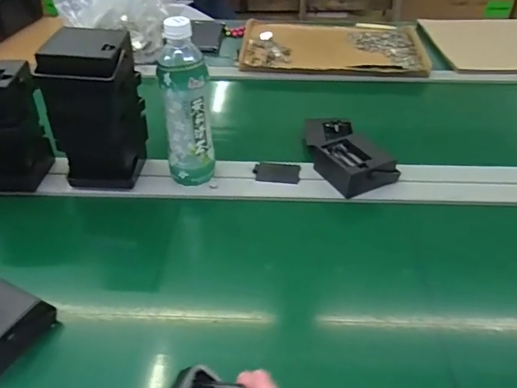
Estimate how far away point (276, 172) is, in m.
0.673
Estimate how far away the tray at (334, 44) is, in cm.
102.5
